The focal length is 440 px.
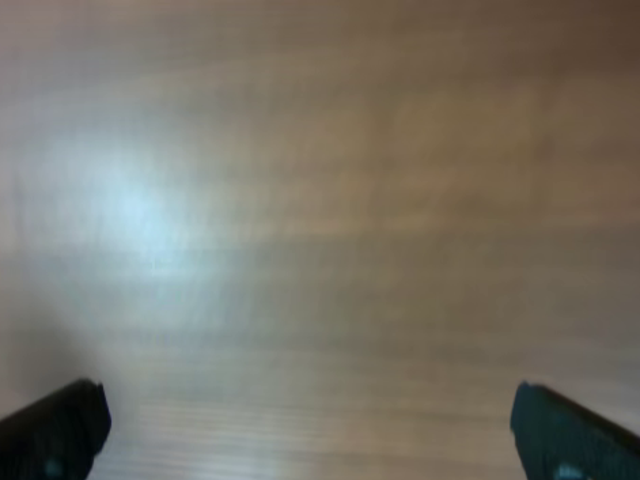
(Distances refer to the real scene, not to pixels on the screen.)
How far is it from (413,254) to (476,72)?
135mm

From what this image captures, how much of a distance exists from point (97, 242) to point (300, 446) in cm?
23.7

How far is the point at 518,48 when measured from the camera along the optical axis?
0.998 feet

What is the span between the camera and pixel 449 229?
0.31 metres

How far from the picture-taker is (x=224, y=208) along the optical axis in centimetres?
34.7

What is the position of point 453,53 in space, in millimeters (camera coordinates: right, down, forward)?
(95, -132, 314)

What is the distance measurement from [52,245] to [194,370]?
174 mm

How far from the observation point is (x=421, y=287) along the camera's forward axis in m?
0.31

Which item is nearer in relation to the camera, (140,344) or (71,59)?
(140,344)

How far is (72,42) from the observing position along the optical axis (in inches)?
15.46

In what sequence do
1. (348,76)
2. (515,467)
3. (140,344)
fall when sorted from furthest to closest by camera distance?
(140,344) → (348,76) → (515,467)

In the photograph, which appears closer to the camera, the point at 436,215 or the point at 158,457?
the point at 436,215

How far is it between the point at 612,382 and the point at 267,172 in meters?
0.27

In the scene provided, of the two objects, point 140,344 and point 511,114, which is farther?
point 140,344

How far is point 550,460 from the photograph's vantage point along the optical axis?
3.27 inches

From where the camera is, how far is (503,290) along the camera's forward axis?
0.972 feet

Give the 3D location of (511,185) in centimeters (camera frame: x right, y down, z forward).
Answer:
(12.9, -3.7, 29.9)

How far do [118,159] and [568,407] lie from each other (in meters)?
0.38

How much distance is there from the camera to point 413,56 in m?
0.32

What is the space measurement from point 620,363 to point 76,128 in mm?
454

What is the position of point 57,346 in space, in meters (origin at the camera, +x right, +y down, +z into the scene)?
(-0.227, 0.092, 0.374)

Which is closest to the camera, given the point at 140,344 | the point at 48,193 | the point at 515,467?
the point at 515,467

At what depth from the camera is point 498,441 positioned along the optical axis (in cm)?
29.1
